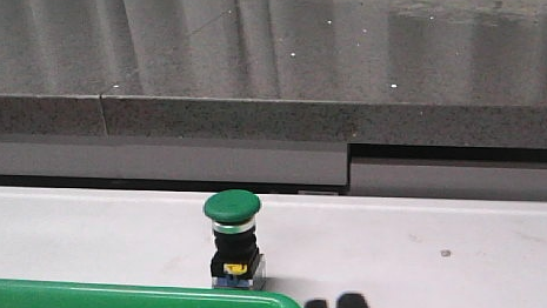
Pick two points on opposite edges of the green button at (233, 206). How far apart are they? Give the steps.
Real span ≈ 3.7 cm
Opposite edges: (205, 206), (260, 206)
Span in pixels = 260 − 205 = 55 px
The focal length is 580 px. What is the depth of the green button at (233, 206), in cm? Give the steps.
Distance = focal length × real span ÷ span in pixels = 580 × 3.7 ÷ 55 = 39.0 cm
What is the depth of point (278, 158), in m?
0.555
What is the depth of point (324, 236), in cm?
49.5
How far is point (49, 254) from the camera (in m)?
0.477
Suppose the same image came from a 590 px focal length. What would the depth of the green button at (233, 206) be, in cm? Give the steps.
Distance = focal length × real span ÷ span in pixels = 590 × 3.7 ÷ 55 = 39.7 cm
